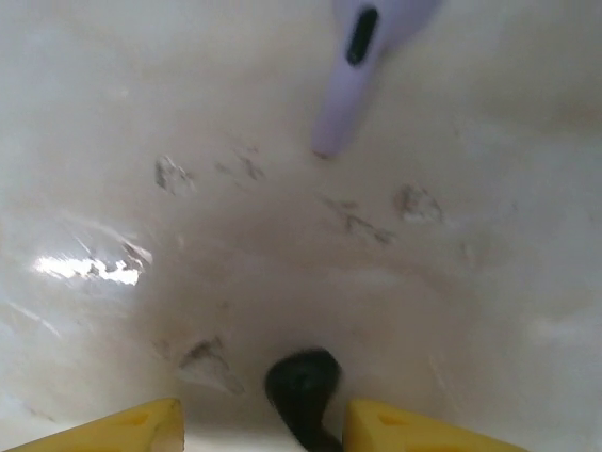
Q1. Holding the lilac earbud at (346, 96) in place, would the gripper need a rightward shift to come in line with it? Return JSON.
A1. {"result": true}

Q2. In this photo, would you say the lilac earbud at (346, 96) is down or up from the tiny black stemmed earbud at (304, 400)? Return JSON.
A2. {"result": "up"}

